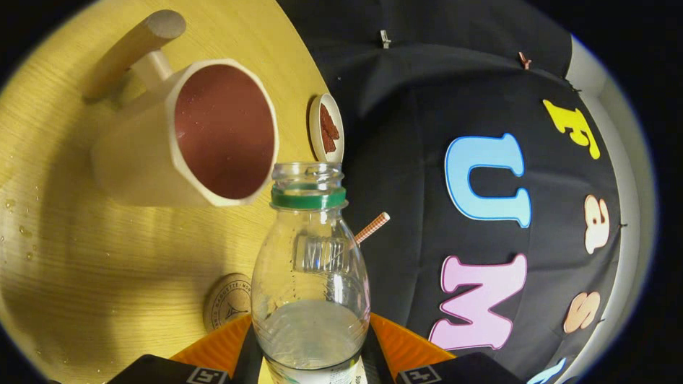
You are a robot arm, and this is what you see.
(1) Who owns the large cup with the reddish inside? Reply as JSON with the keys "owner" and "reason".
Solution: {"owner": null, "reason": "The photo can't show who owns the cup."}
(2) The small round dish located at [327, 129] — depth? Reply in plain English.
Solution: Judging by eye, the small round dish located at [327, 129] is 56.6 cm from the camera.
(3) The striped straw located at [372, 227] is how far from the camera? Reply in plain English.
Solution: The camera sees the striped straw located at [372, 227] at a depth of 32.8 cm.
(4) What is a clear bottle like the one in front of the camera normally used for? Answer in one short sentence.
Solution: It is normally used for holding and pouring liquids such as drinks.
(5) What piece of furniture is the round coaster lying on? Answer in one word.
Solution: Table
